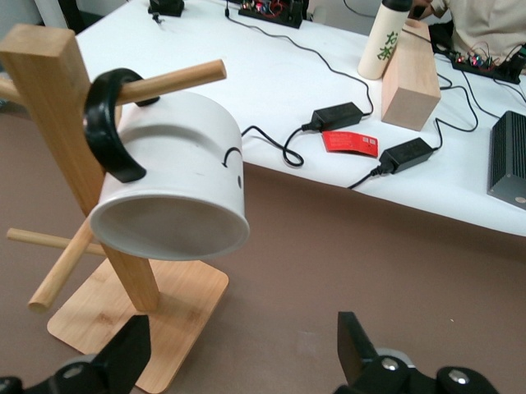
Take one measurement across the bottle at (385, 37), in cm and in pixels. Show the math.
True size ≈ 6.6 cm
Endpoints: (371, 32), (396, 42)
Size in the image = √((396 − 371)² + (42 − 32)²) = 27 px
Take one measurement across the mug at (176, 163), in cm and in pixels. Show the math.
True size ≈ 8.6 cm
Endpoints: (102, 167), (242, 160)
Size in the image = √((242 − 102)² + (167 − 160)²) = 140 px
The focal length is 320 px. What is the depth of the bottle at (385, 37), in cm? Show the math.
Depth = focal length × true size ÷ size in the image = 320 × 6.6 ÷ 27 = 78.2 cm
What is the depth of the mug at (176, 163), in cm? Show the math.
Depth = focal length × true size ÷ size in the image = 320 × 8.6 ÷ 140 = 19.7 cm
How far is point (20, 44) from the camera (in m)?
0.14
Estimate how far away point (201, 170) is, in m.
0.18
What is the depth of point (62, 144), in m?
0.18
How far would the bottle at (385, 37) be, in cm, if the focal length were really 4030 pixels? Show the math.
Depth = focal length × true size ÷ size in the image = 4030 × 6.6 ÷ 27 = 985.1 cm
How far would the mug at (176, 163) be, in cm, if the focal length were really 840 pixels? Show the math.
Depth = focal length × true size ÷ size in the image = 840 × 8.6 ÷ 140 = 51.6 cm
